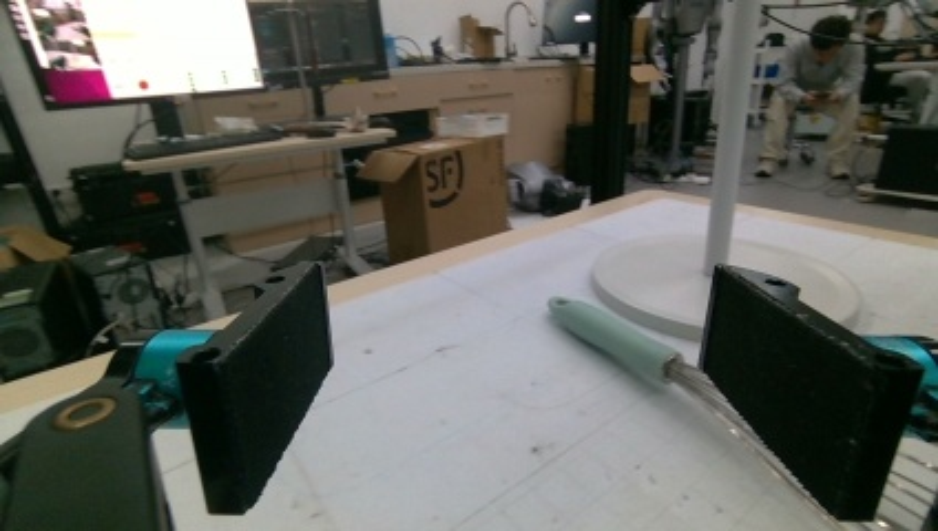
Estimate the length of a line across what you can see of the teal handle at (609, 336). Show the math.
Actual size ≈ 2.4 cm
Endpoints: (601, 350), (620, 320)
Size in the image = √((620 − 601)² + (350 − 320)²) = 36 px
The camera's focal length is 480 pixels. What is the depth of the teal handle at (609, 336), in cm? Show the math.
Distance = focal length × actual size ÷ size in the image = 480 × 2.4 ÷ 36 = 32.0 cm
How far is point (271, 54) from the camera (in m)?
1.71
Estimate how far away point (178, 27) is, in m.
1.48
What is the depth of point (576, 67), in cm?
344.9
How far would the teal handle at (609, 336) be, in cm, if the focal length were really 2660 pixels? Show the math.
Distance = focal length × actual size ÷ size in the image = 2660 × 2.4 ÷ 36 = 177.3 cm
